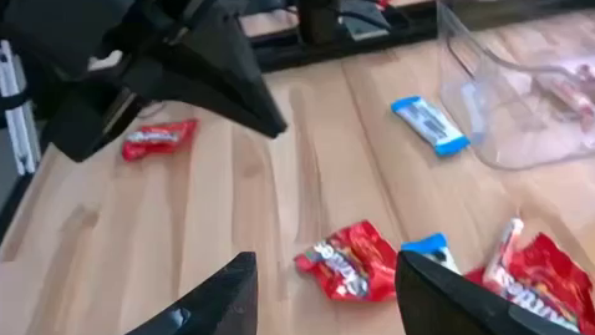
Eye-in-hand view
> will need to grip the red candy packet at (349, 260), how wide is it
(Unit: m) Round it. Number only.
0.06
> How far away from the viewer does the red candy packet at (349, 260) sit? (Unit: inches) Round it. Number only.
12
